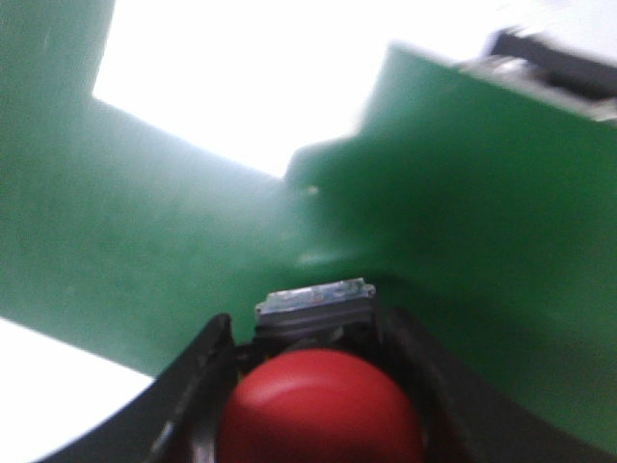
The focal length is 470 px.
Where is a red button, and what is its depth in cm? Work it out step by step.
Location: (315, 405)
Edges: (226, 406), (411, 406)
Span in the image = 411 - 226 = 185 px
Physical span ≈ 3.5 cm
Depth = focal length × physical span / span in the image = 470 × 3.5 / 185 = 8.9 cm
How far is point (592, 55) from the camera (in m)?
0.180
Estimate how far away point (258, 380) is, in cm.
9.2
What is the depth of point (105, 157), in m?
0.180
